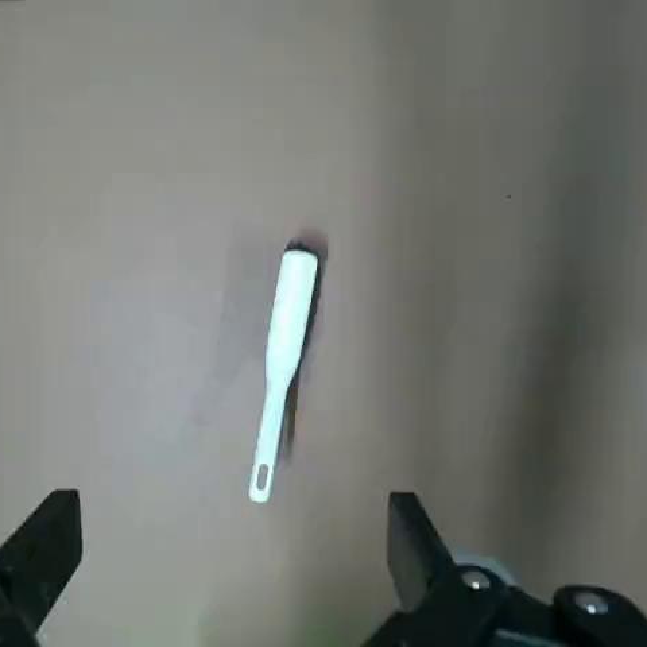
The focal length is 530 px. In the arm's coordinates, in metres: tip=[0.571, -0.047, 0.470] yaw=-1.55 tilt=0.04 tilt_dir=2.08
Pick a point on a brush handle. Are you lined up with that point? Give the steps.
Brush handle: at (276, 396)
Spot straight below the gripper: (278, 320)
Gap right in the picture: about -0.003 m
Gap up in the picture: about -0.084 m
Picture right, in the arm's axes = (cos(yaw), sin(yaw)) = (cos(-1.55), sin(-1.55)) = (0.021, -1.000)
Picture up, in the arm's axes = (-sin(yaw), cos(yaw)) = (1.000, 0.021)
Move = gap right * picture right + gap up * picture up = -0.003 * (0.021, -1.000) + (-0.084) * (1.000, 0.021) = (-0.084, 0.001) m
Target = tip + move = (0.571, -0.047) + (-0.084, 0.001) = (0.487, -0.046) m
Distance to move = sqrt((-0.084)^2 + 0.001^2) = 0.084 m
Lined up (within 0.02 m)? 0.084 >= 0.02, so no
